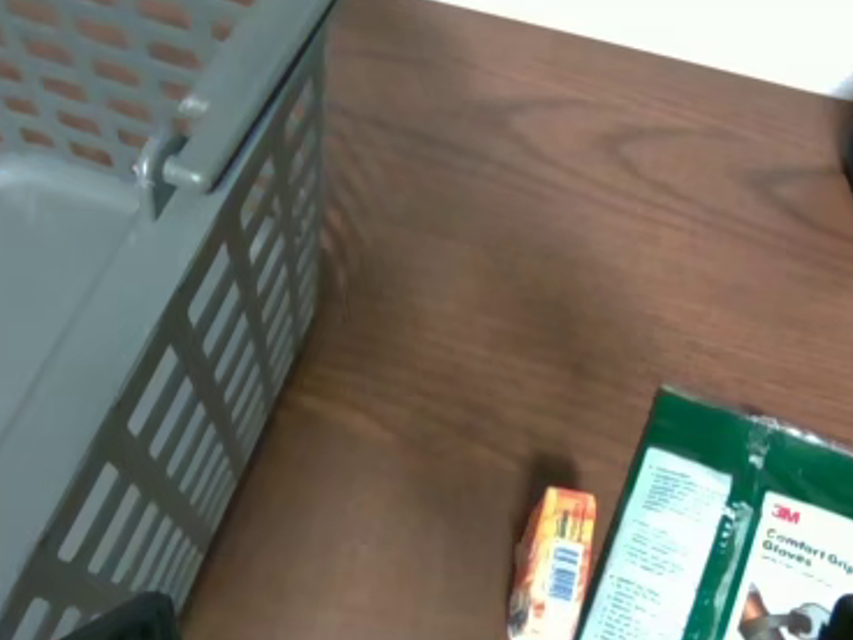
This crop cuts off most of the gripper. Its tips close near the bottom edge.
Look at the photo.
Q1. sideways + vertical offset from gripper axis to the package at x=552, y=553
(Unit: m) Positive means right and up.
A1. [0.030, -0.168]

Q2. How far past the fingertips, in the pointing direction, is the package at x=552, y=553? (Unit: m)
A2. 0.217

